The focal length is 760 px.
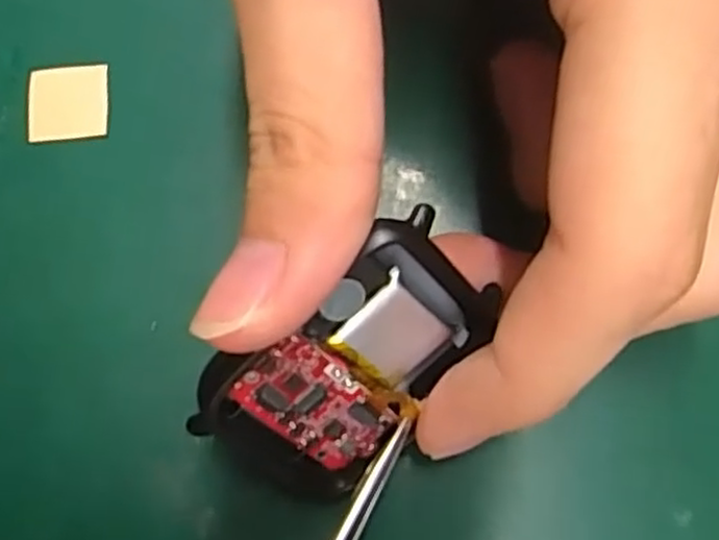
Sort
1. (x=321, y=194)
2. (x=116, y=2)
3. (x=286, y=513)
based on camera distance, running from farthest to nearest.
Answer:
1. (x=116, y=2)
2. (x=286, y=513)
3. (x=321, y=194)

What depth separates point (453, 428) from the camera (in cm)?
11.8

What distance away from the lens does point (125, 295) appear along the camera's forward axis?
0.143m

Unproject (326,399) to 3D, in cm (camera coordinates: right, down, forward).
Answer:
(-0.5, 2.1, 12.3)

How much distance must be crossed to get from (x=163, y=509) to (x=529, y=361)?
0.234ft

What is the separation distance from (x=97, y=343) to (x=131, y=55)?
0.190 feet

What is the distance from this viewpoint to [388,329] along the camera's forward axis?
122 mm

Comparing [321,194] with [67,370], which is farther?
[67,370]

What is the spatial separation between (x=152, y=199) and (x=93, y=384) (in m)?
0.036

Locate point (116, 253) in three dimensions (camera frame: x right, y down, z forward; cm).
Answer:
(-4.6, -0.3, 14.5)

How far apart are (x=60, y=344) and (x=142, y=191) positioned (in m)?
0.033

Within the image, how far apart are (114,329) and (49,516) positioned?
0.112 feet

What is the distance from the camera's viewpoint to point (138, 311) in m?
0.142

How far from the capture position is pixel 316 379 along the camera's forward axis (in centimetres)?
12.0

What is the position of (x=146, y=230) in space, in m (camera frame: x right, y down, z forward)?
(-0.041, -0.007, 0.146)

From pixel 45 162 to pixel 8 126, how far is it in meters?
0.011

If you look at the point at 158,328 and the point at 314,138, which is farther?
the point at 158,328

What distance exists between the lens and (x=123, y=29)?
0.154 meters

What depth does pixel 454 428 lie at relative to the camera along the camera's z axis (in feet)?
0.388

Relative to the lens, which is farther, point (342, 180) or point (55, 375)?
point (55, 375)

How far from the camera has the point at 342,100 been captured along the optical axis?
10.4cm

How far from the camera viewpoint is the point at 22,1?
0.521ft

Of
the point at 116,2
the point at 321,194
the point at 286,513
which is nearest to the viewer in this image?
the point at 321,194
